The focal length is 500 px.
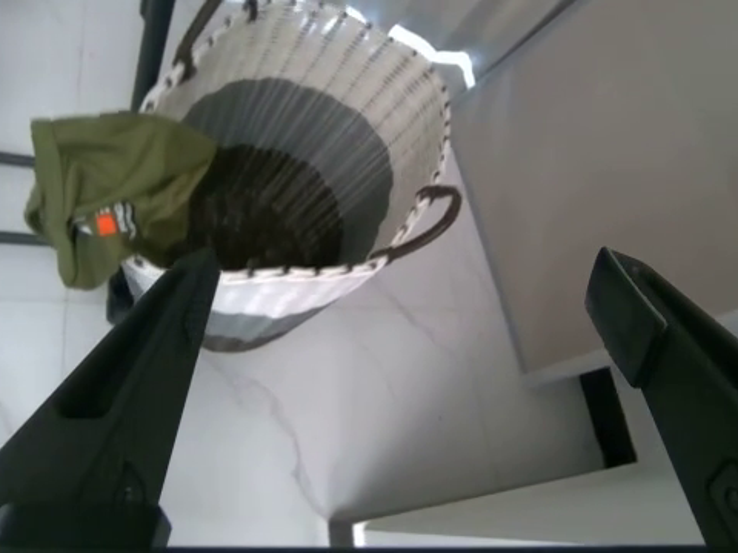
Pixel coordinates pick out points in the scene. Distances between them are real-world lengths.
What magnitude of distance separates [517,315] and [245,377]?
28.07 inches

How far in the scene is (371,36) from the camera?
2.375 ft

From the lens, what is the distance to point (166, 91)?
1.674ft

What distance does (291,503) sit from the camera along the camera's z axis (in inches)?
34.09

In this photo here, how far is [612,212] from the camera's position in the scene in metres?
1.093

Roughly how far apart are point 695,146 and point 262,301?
898 millimetres

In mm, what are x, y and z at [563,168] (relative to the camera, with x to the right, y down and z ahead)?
(464, -260, 1192)

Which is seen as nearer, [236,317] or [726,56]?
[236,317]

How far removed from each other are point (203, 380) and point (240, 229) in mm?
301

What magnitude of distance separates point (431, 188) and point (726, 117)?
2.226 ft

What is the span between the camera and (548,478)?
3.929 feet

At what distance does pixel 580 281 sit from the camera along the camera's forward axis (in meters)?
1.148

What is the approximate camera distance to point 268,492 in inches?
33.55

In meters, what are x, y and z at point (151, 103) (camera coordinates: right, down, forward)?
(-0.218, -0.173, 0.495)

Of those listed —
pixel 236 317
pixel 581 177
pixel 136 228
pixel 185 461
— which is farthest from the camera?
pixel 581 177

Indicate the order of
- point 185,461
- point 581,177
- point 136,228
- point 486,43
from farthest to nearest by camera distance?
point 486,43 → point 581,177 → point 185,461 → point 136,228

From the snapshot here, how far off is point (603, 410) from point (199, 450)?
1035 millimetres

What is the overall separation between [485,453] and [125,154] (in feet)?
3.204

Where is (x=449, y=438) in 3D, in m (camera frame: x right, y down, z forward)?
(0.174, 0.352, 1.084)

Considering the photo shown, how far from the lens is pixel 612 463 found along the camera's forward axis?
1299 mm

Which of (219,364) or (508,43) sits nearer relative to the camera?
(219,364)

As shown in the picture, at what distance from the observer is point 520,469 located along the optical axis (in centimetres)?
116.1
